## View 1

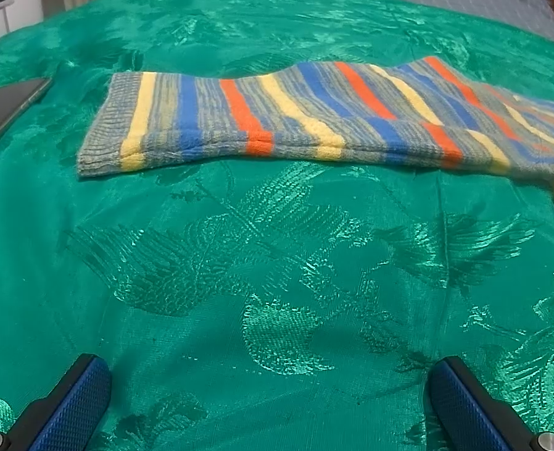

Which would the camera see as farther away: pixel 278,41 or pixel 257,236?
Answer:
Pixel 278,41
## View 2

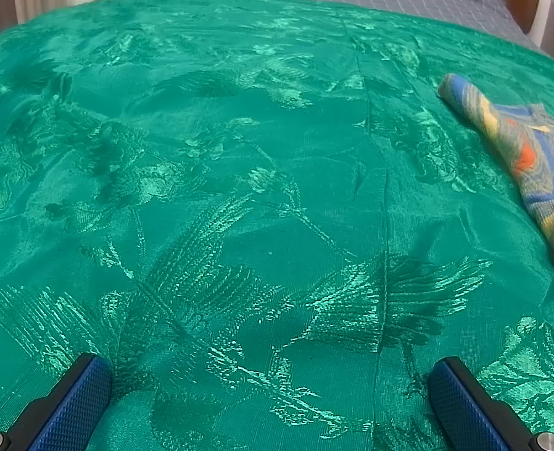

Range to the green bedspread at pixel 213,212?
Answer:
Around 13 cm
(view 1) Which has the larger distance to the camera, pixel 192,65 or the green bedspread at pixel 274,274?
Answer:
Pixel 192,65
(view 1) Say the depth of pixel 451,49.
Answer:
Around 34 cm
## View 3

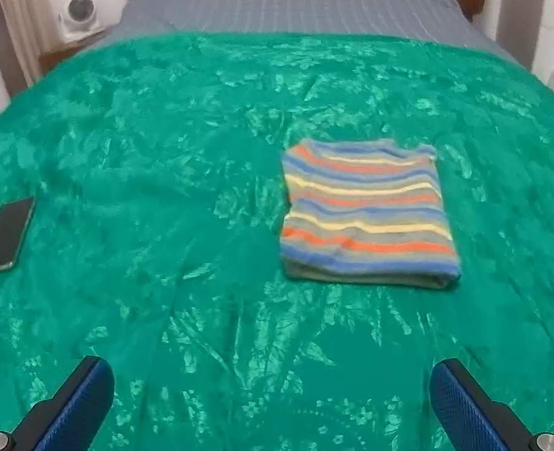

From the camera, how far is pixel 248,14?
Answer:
Around 126 cm
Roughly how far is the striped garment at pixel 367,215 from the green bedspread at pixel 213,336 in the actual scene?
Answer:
Around 22 cm
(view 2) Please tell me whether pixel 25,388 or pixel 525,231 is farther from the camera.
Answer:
Pixel 525,231
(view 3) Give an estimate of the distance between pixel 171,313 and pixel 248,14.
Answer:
Around 126 cm
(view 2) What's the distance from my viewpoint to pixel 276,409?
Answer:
Around 8 cm
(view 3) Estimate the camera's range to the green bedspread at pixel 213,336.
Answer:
Around 32 cm
